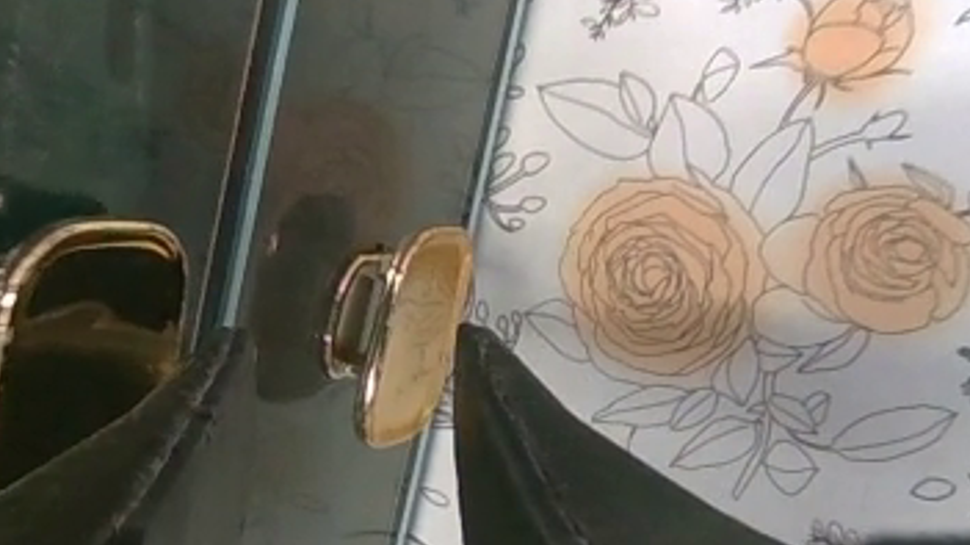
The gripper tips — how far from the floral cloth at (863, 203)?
approx 10.1 cm
